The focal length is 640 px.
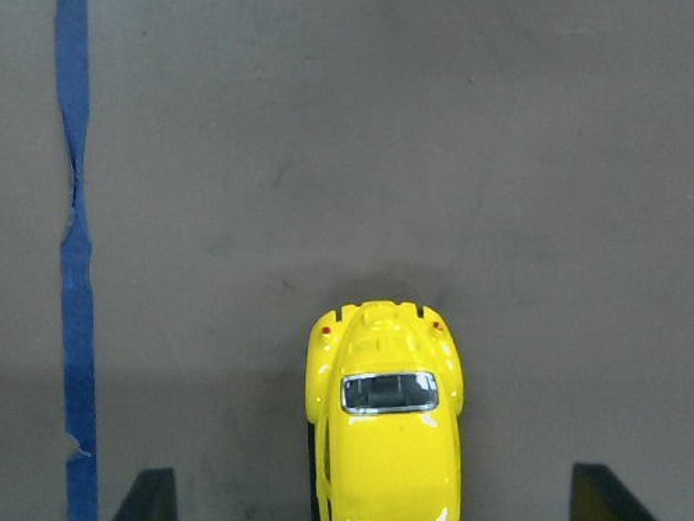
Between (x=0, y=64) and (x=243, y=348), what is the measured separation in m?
0.110

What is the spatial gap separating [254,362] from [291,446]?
2.9 cm

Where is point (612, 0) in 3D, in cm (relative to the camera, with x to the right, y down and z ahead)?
(7.7, -7.6, 18.8)

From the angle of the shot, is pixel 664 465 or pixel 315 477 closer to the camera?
pixel 315 477

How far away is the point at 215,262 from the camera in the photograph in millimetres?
193

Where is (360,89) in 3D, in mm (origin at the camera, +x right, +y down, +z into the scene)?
(4, -50, 188)

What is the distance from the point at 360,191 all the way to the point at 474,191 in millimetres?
34

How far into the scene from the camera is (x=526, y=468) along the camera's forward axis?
0.204 metres

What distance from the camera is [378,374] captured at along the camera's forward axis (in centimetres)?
15.8

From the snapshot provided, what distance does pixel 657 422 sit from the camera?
203mm

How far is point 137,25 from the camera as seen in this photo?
184 mm

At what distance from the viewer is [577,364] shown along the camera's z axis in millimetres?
200

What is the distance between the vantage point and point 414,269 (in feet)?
0.640

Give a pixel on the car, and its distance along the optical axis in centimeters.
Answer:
[386, 472], 15.3 centimeters

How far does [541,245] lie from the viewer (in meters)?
0.196

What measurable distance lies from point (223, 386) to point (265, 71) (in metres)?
0.096
